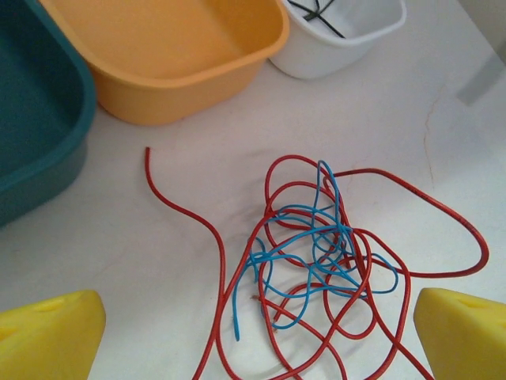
The white bin at x=313, y=53, when compared with the orange tub at x=166, y=59 in the photo, sits on the right.
For the white bin at x=313, y=53 to get to the teal bin at x=48, y=100, it must be dragged across the image to the left.
